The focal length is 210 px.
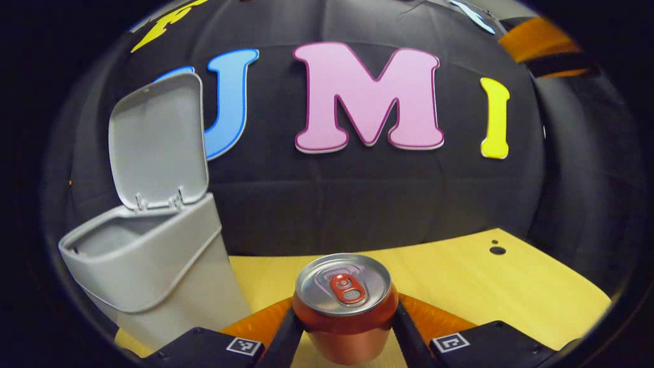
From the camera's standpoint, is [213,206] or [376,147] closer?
[213,206]

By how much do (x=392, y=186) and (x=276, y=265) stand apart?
0.396m

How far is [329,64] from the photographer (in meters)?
0.378

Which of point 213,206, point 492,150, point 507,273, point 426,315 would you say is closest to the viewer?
point 426,315

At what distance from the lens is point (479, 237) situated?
1.702ft

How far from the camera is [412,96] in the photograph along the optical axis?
406 mm

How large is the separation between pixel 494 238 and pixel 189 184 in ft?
2.720

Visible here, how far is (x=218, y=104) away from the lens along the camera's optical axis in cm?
39.0

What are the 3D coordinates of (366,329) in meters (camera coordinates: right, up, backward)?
(0.018, -0.086, -0.078)

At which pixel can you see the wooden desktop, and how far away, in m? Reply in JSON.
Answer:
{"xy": [497, 283], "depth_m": 0.295}

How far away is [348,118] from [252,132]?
21.6 cm

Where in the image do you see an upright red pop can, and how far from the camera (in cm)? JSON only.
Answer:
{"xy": [346, 312], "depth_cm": 7.9}

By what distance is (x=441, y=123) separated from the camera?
42.5cm

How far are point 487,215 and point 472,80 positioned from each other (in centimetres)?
49.9

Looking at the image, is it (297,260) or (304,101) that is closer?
(304,101)

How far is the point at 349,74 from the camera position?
15.25 inches

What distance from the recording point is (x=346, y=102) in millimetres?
406

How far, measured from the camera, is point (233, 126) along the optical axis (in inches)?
16.13

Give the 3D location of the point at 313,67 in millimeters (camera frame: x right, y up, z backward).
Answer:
(-37, 292, -378)
